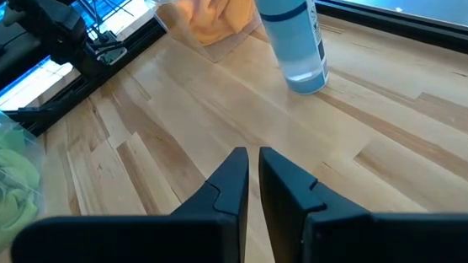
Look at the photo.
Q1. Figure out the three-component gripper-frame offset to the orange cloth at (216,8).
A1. From the current fingertip position, the orange cloth at (216,8) is reached by moving 34 mm left, 57 mm up and 392 mm forward.

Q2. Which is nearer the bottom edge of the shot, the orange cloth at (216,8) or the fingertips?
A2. The fingertips are nearer the bottom of the shot than the orange cloth at (216,8).

